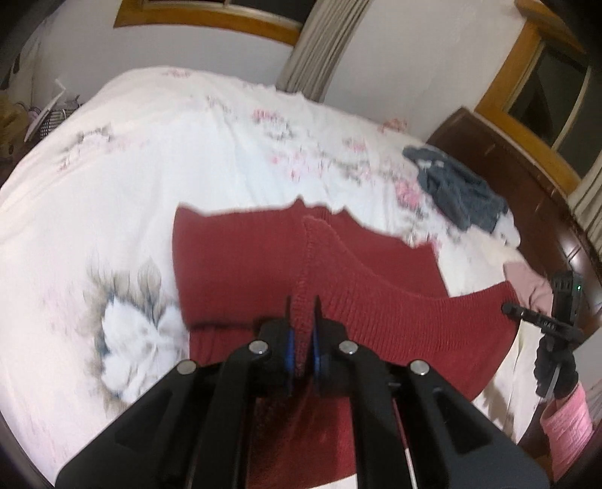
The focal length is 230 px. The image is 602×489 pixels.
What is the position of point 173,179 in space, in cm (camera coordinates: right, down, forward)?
(-23.0, -12.1, 35.5)

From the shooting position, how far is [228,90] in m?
0.756

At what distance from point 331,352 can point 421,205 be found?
2.390 feet

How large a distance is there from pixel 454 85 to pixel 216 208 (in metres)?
2.117

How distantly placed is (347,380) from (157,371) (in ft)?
0.599

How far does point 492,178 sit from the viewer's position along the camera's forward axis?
1.039m

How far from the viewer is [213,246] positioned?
290 millimetres

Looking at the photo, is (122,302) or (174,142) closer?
(122,302)

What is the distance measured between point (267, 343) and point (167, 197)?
0.338 meters

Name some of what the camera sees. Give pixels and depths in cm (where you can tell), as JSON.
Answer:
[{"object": "pinkish cloth", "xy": [527, 282]}, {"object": "dark red knitted garment", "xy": [240, 256], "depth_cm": 30.1}, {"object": "dark wooden headboard", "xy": [519, 165]}, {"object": "white floral bed", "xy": [150, 158], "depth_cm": 36.3}, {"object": "crumpled dark grey-blue garment", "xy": [456, 187], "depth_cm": 73.6}]

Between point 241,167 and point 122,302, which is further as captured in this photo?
point 241,167

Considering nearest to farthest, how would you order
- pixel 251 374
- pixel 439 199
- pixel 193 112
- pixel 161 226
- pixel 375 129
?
1. pixel 251 374
2. pixel 161 226
3. pixel 193 112
4. pixel 439 199
5. pixel 375 129

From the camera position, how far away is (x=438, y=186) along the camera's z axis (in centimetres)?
80.5

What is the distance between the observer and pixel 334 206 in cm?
50.7

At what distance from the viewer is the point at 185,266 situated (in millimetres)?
247

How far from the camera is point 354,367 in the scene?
70mm

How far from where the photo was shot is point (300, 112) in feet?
2.796

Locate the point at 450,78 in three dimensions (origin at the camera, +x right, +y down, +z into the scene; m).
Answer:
(1.270, -1.446, 1.267)
